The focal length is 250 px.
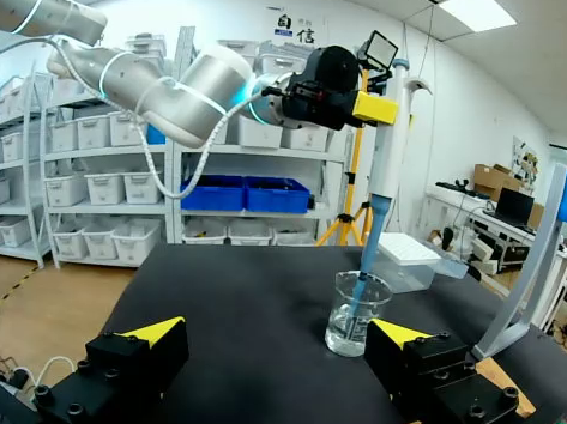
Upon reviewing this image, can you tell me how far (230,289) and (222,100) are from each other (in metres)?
0.30

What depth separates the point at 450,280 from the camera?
0.43 meters

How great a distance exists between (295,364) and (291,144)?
153.6 cm

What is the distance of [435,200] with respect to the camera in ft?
6.89

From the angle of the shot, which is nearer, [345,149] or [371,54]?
[371,54]

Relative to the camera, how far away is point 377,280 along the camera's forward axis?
267 millimetres

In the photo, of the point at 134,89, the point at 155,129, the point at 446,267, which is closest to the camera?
the point at 134,89

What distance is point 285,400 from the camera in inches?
7.33

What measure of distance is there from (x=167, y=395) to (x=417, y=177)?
9.283ft

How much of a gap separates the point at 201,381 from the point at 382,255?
348 mm

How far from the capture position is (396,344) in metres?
0.08

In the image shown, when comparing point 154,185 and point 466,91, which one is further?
point 466,91

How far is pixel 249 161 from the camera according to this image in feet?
7.03

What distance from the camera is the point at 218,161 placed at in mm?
2091

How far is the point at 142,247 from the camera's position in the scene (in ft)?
5.18

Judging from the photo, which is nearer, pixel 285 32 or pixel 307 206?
pixel 307 206

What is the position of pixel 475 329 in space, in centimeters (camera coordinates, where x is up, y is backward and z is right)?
(-17.4, -27.6, 30.1)

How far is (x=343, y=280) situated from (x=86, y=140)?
76.03 inches

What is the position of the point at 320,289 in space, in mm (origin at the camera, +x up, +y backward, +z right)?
(-123, -390, 60)

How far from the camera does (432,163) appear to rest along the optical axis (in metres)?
2.46

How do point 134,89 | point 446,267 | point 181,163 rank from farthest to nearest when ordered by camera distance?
point 181,163, point 446,267, point 134,89

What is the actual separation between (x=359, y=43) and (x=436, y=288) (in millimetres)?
2417

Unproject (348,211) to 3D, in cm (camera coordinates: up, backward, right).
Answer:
(0.8, -172.7, 45.0)
